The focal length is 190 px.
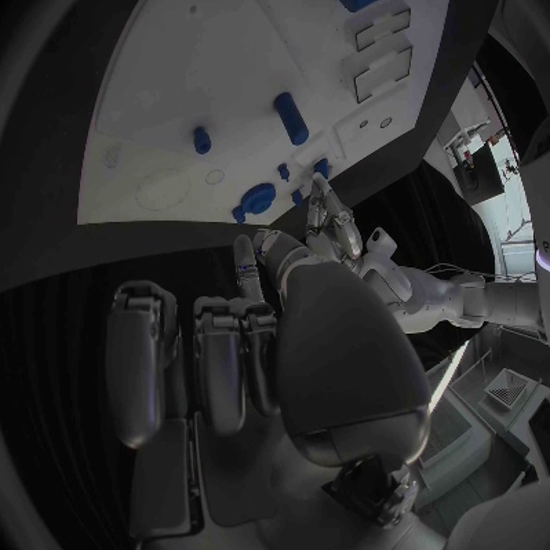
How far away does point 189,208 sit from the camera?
0.239 meters

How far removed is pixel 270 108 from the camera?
0.446 ft

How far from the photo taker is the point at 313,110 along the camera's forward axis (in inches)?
6.79

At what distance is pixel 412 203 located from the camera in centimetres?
113.0

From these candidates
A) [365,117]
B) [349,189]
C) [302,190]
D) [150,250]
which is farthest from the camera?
[349,189]

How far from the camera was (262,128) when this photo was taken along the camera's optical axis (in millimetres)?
155

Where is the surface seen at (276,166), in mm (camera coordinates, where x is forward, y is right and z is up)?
(249, 1, 125)

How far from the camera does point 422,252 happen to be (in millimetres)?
1087

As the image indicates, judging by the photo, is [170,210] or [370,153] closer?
[170,210]

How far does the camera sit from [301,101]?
0.140 m

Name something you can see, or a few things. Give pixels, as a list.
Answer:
- board (225, 72)

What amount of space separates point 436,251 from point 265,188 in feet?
4.832

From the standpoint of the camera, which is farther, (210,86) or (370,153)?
(370,153)

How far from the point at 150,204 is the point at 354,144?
11.99 inches

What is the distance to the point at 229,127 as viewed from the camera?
138 mm

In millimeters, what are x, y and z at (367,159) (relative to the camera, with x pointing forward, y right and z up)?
(347, 201, 208)

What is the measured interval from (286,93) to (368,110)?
0.136 m

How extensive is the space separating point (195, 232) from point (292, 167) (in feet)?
0.631
